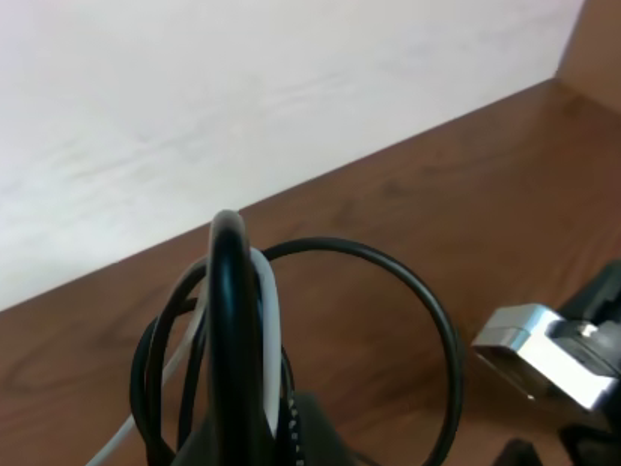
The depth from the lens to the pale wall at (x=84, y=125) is 468 millimeters.
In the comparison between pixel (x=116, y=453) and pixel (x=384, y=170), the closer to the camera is pixel (x=116, y=453).
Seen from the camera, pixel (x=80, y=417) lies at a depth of 461 millimeters.
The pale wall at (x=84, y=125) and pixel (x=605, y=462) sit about 478 millimeters from each other.
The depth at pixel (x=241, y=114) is 577 millimeters.
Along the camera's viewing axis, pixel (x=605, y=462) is 224 millimeters out.
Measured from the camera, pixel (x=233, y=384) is 64 millimeters away.
